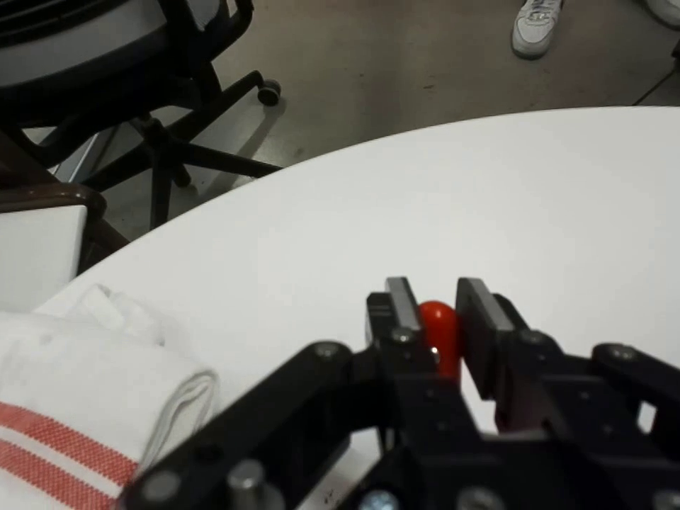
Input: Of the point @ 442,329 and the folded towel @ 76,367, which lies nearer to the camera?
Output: point @ 442,329
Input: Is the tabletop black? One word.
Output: No
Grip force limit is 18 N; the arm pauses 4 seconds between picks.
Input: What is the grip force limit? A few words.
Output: 18 N
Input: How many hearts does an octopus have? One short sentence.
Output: An octopus has three hearts.
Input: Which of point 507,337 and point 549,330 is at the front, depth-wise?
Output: point 507,337
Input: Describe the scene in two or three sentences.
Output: A black gripper reaches over a white table with a curved edge, with a glossy red item between its jaws. A white cloth with red stripes lies at the left. Beyond the table are a dark wheeled chair, a grey floor and someone's white shoes.
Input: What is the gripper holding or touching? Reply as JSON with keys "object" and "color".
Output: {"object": "glossy item with a rounded end", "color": "red"}
